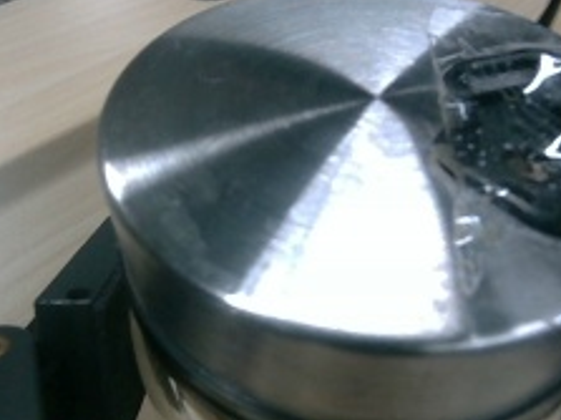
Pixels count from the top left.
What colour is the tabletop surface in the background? The tabletop is light brown.
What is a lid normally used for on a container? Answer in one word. Covering
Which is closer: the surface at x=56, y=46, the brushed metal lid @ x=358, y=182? The brushed metal lid @ x=358, y=182
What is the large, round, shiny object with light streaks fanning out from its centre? It is the metal top of a round container.
